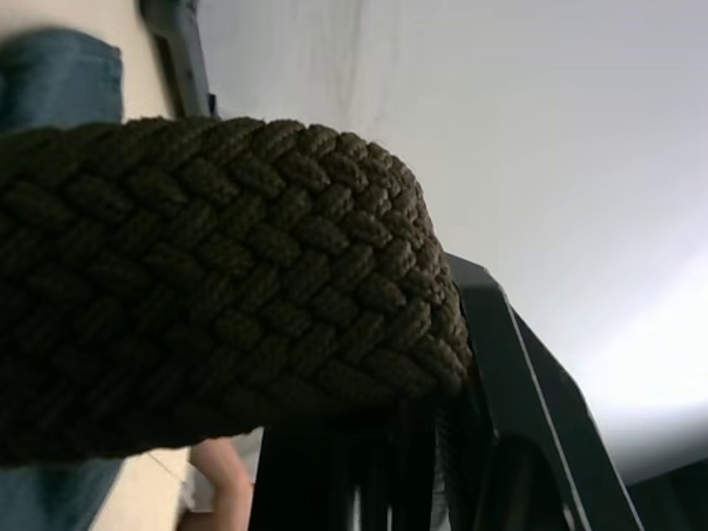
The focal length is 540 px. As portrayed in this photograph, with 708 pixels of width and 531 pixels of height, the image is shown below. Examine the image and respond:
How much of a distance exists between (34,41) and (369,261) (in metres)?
0.304

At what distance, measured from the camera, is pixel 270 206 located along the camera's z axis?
6.2cm

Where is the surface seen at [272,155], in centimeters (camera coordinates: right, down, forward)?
(-1.0, -1.3, 6.4)

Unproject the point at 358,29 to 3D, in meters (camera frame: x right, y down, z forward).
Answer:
(0.006, -0.294, 0.663)

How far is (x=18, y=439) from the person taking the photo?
5.9 centimetres

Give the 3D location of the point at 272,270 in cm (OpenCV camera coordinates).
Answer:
(-0.9, 0.1, 6.0)

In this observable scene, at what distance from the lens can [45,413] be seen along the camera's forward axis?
2.32 inches

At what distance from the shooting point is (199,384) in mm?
59

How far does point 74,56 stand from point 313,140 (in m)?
0.315

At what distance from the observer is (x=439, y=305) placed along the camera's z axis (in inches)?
2.47

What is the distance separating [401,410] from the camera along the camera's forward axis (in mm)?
61

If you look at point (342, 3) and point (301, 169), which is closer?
point (301, 169)

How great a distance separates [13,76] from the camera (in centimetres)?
26.7

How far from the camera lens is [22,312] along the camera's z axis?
59 mm

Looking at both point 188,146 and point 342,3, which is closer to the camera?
point 188,146

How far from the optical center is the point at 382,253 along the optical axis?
6.2cm

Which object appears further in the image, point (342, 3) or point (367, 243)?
point (342, 3)

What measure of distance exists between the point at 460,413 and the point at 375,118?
2.453ft
